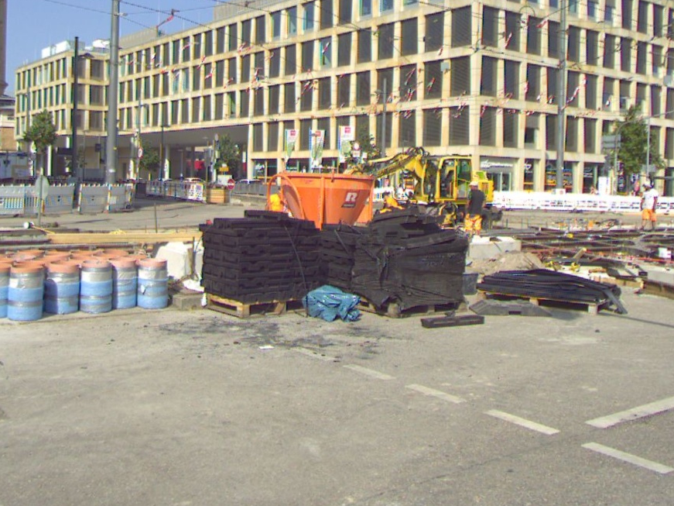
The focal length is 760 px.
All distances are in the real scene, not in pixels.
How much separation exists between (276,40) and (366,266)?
72198 millimetres

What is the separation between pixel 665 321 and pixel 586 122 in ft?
215

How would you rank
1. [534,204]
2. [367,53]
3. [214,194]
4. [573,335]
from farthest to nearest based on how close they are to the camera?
1. [367,53]
2. [534,204]
3. [214,194]
4. [573,335]

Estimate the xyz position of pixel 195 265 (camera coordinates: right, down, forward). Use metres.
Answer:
(-1.80, 0.15, 9.55)

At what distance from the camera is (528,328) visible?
7.68 metres

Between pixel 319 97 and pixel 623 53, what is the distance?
28397 mm

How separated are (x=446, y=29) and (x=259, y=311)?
5651 centimetres

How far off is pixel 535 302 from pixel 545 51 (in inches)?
2368

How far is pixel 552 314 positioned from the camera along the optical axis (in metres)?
8.59

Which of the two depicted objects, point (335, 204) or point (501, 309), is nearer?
point (501, 309)

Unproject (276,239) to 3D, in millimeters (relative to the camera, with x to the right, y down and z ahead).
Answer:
(-675, -139, 8425)

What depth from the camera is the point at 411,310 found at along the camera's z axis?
337 inches

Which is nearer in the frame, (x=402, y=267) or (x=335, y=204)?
(x=402, y=267)

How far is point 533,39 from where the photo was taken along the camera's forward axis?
64.2m

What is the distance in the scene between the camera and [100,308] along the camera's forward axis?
25.7 feet

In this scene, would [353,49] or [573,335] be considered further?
[353,49]

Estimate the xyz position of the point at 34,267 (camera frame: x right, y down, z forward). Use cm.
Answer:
(-315, 16, 767)

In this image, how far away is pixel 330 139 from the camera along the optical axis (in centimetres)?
7180

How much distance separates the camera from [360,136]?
6063cm

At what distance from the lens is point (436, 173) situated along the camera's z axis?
3269 centimetres

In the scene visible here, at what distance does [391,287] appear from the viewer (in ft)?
27.5

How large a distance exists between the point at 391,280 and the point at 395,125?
58443 millimetres

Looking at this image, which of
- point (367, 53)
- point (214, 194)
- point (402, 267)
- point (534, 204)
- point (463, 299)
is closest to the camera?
point (402, 267)
